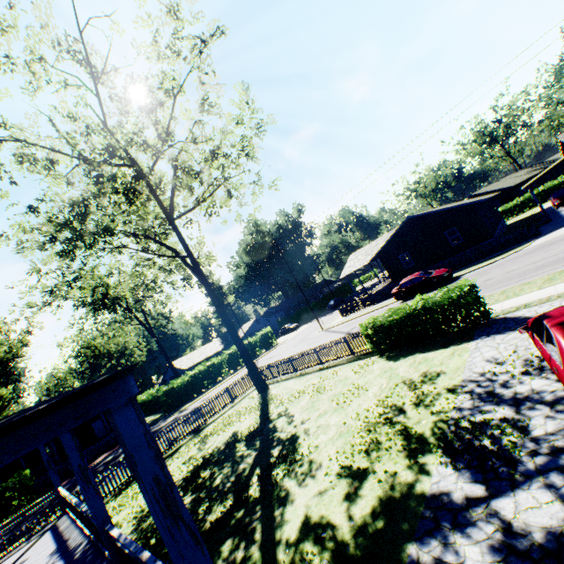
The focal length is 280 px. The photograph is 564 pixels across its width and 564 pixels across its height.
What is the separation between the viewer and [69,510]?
39.0ft

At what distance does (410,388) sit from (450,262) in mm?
20491

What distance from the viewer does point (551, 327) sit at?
208 inches

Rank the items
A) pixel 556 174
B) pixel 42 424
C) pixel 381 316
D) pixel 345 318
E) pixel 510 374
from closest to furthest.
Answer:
pixel 42 424, pixel 510 374, pixel 381 316, pixel 345 318, pixel 556 174

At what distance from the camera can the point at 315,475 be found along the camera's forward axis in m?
7.50

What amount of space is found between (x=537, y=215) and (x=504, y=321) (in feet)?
107

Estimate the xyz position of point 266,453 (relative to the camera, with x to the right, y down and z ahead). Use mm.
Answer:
(-560, 6225, 10242)

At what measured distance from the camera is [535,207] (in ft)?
139

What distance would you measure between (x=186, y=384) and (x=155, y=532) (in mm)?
27972

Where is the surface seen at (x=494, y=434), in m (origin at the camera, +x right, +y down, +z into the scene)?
(4.32, 3.10, 5.73)

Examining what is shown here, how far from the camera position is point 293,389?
16.2m

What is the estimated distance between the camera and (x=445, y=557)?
4.08 metres

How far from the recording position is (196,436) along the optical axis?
17.2 metres

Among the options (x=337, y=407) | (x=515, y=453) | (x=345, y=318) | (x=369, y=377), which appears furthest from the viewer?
(x=345, y=318)

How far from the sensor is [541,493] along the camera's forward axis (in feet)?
13.9

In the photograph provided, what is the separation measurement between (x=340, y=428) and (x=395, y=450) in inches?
102

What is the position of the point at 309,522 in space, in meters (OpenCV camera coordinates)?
(0.60, 5.16, 6.06)

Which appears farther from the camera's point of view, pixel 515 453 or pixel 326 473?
pixel 326 473

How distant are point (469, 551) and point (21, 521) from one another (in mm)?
29140

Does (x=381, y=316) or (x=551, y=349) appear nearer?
(x=551, y=349)

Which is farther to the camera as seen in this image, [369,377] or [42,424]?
[369,377]

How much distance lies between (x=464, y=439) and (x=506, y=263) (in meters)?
17.4

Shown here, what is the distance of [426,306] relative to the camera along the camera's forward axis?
39.7ft
